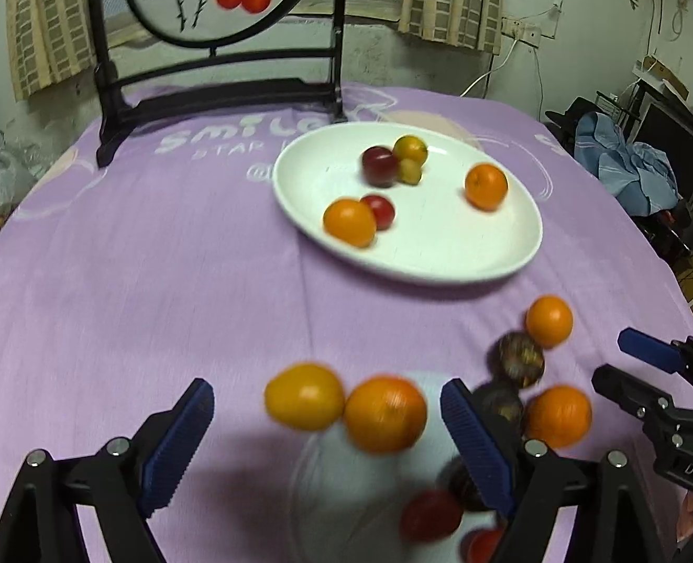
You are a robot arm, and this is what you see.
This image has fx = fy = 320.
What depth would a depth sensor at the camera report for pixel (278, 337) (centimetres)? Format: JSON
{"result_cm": 19.9}
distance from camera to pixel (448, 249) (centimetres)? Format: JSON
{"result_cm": 26.4}
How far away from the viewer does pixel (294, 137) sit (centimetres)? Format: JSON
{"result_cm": 36.8}
